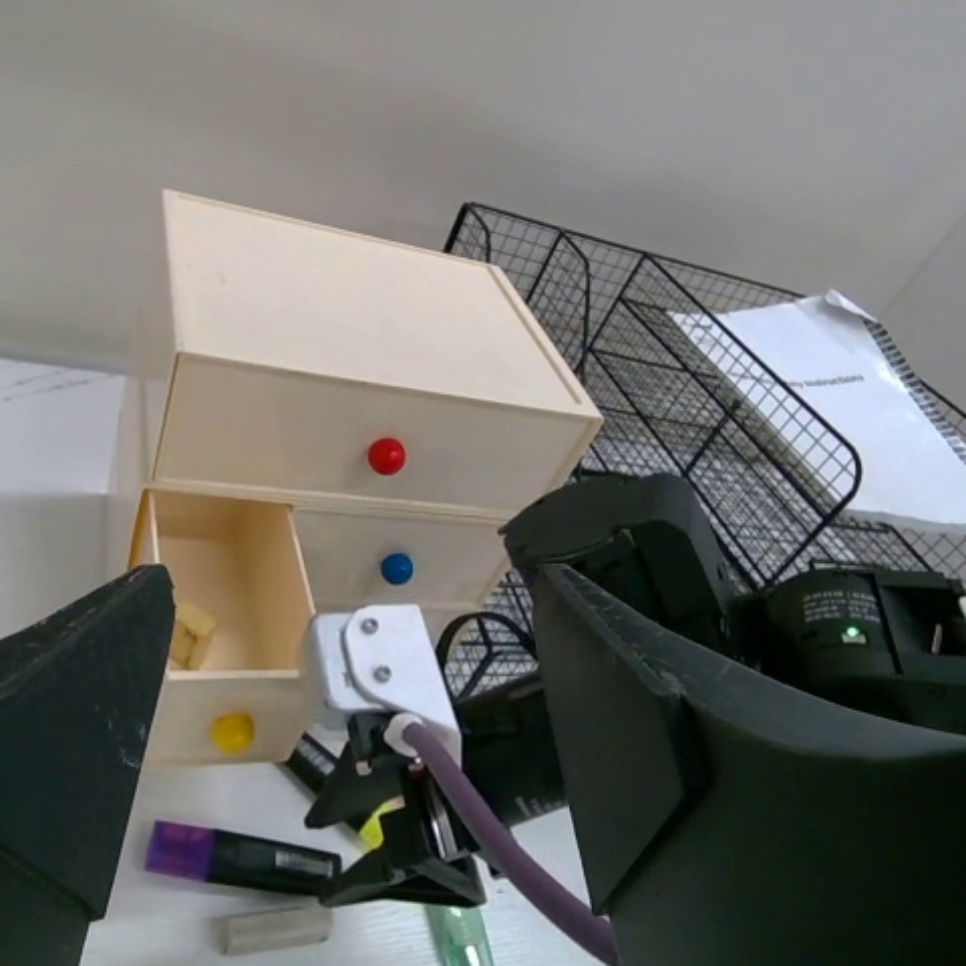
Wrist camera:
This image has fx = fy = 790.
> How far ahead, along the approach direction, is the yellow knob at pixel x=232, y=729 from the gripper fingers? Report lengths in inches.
2.2
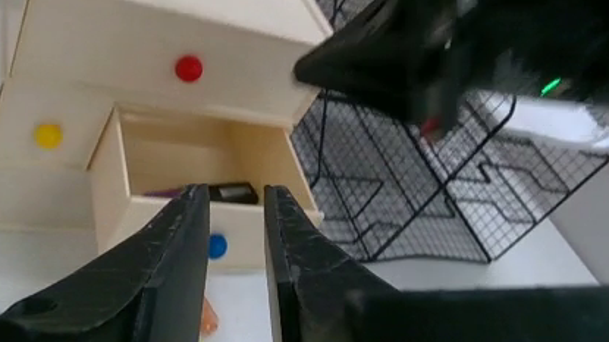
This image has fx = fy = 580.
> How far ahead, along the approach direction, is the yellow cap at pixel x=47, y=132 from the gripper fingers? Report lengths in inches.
6.8
